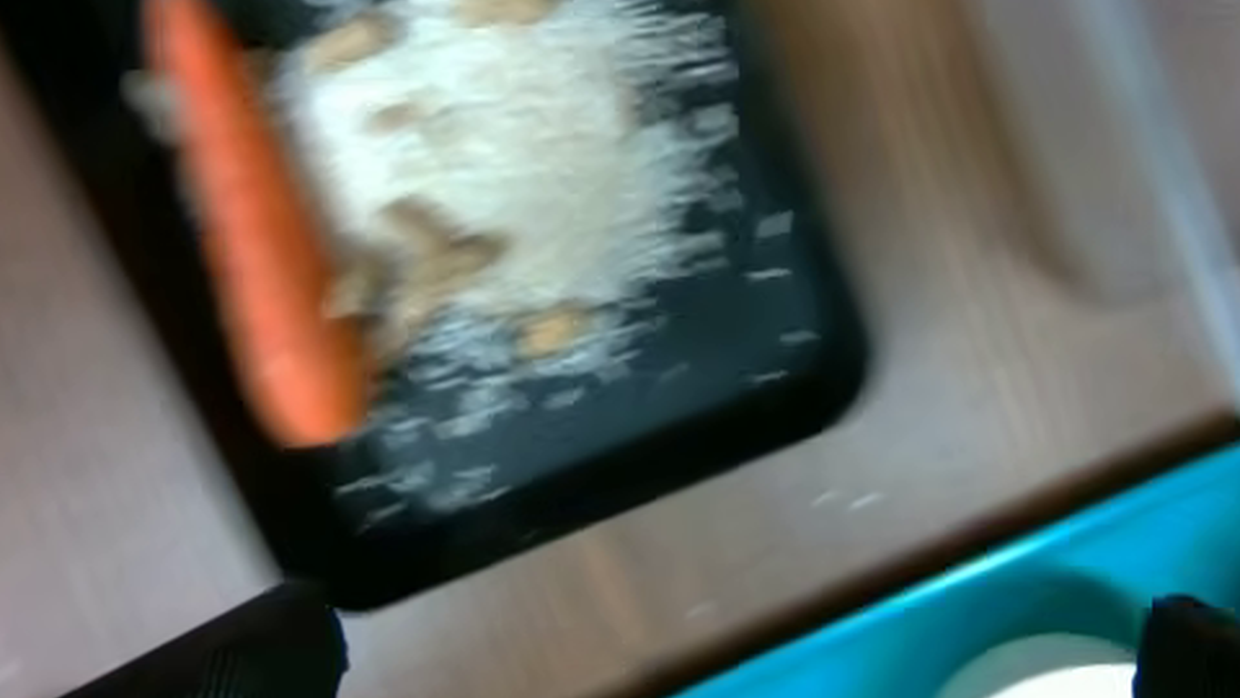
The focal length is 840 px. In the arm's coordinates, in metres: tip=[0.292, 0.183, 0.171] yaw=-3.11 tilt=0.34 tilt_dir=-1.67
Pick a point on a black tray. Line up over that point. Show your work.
Black tray: at (765, 381)
Spot straight below the gripper: (713, 370)
Error right in the image ≈ 0.017 m
Error up in the image ≈ -0.004 m
Image right, in the arm's axes = (cos(yaw), sin(yaw)) = (cos(-3.11), sin(-3.11)) = (-1.000, -0.032)
Image up, in the arm's axes = (-sin(yaw), cos(yaw)) = (0.032, -1.000)
Move = error right * image right + error up * image up = 0.017 * (-1.000, -0.032) + (-0.004) * (0.032, -1.000) = (-0.017, 0.003) m
Target = tip + move = (0.292, 0.183) + (-0.017, 0.003) = (0.275, 0.186) m
Length of the move = sqrt((-0.017)^2 + 0.003^2) = 0.017 m
Lined up to begin with (within 0.02 m)? 0.017 < 0.02, so yes
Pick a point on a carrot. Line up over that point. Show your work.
Carrot: at (251, 252)
Spot straight below the gripper: (713, 370)
Error right in the image ≈ -0.130 m
Error up in the image ≈ 0.037 m
Image right, in the arm's axes = (cos(yaw), sin(yaw)) = (cos(-3.11), sin(-3.11)) = (-1.000, -0.032)
Image up, in the arm's axes = (-sin(yaw), cos(yaw)) = (0.032, -1.000)
Move = error right * image right + error up * image up = -0.130 * (-1.000, -0.032) + 0.037 * (0.032, -1.000) = (0.131, -0.033) m
Target = tip + move = (0.292, 0.183) + (0.131, -0.033) = (0.423, 0.150) m
Length of the move = sqrt(0.131^2 + (-0.033)^2) = 0.135 m
Lined up to begin with (within 0.02 m)? 0.135 >= 0.02, so no
